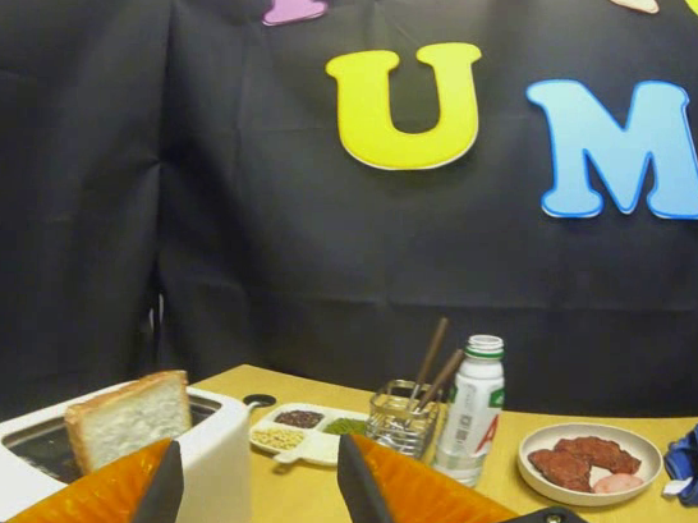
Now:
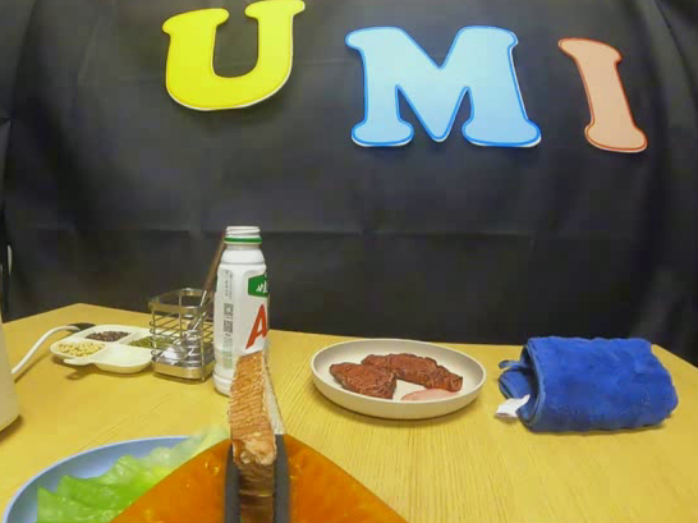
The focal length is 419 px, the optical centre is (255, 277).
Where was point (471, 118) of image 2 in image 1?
[655, 187]
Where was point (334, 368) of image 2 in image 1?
[534, 457]
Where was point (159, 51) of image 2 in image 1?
[326, 97]
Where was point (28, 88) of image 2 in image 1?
[178, 130]
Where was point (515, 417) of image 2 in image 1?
[676, 495]
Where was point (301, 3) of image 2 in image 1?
[475, 49]
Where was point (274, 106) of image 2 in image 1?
[459, 168]
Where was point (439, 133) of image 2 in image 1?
[626, 204]
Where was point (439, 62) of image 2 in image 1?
[622, 123]
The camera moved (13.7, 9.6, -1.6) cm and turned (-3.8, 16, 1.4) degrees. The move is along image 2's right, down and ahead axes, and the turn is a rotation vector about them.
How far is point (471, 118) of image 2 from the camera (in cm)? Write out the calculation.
Match in image 1: (655, 187)
Lens distortion: too large to triangulate
Depth ≈ 63.4 cm
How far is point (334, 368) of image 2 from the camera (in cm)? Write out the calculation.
Match in image 1: (534, 457)
Lens distortion: too large to triangulate
Depth ≈ 50.2 cm
